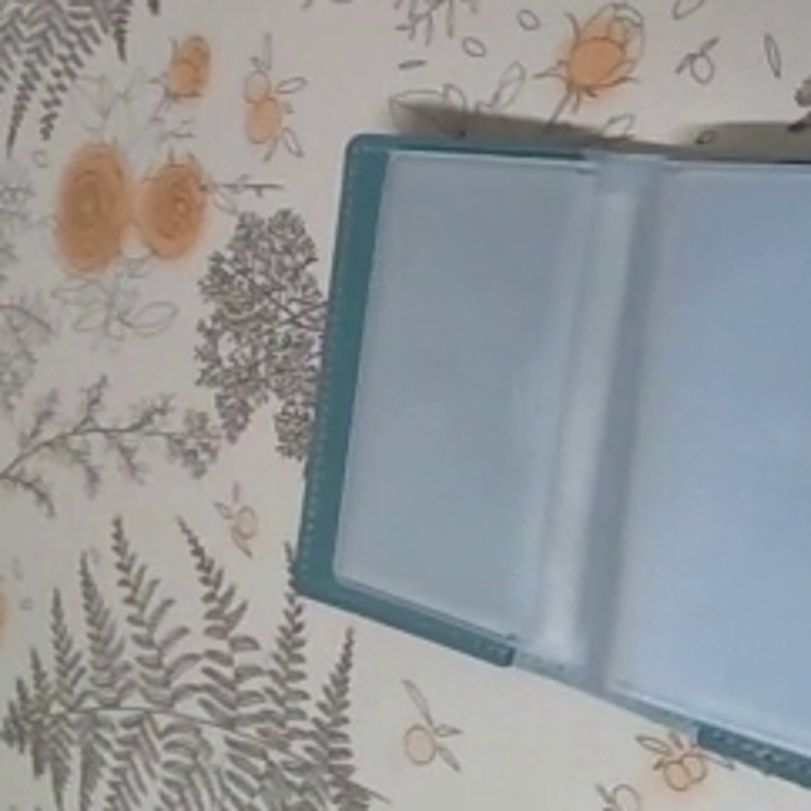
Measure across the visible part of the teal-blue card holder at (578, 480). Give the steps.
True span ≈ 10.2 cm
Opposite edges: (700, 743), (774, 164)
Span in the image = √((774 - 700)² + (743 - 164)²) = 584 px
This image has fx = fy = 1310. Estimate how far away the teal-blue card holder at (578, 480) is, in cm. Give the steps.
Distance from the camera = focal length × true span / span in the image = 1310 × 10.2 / 584 = 22.9 cm
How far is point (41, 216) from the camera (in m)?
0.414
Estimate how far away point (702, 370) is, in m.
0.231
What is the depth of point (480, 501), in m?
0.263
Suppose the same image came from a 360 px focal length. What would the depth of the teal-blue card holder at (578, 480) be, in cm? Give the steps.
Distance from the camera = focal length × true span / span in the image = 360 × 10.2 / 584 = 6.3 cm
